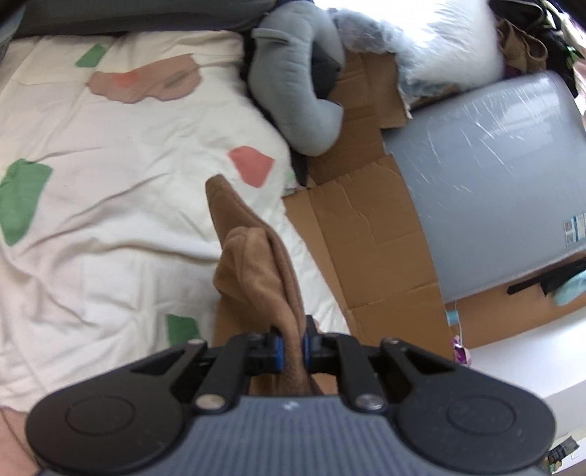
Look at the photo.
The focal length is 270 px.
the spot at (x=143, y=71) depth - 249 mm
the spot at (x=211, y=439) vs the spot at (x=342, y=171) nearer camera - the spot at (x=211, y=439)
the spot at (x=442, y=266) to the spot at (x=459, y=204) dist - 142 mm
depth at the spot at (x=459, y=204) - 486 mm
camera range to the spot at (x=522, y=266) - 432 mm
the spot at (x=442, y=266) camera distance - 524 mm
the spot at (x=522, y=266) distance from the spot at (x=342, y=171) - 475 mm
